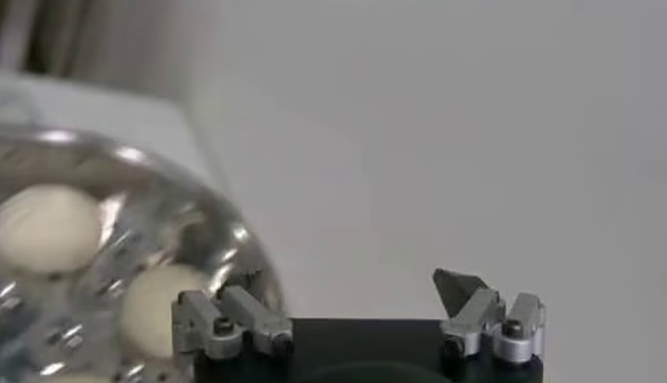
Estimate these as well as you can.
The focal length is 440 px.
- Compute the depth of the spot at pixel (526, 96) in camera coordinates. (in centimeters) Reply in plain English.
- Seen from the camera, the spot at pixel (526, 96) lies at a depth of 37 centimeters.
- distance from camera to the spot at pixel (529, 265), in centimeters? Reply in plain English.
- The spot at pixel (529, 265) has a depth from the camera of 37 centimeters.
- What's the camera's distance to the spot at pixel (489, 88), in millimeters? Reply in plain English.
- From the lens, the spot at pixel (489, 88) is about 392 millimeters away.
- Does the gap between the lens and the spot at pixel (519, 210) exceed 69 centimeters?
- No
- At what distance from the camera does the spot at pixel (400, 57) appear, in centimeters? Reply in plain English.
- From where the picture was taken, the spot at pixel (400, 57) is about 46 centimeters away.
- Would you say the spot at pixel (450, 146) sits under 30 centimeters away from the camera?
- No
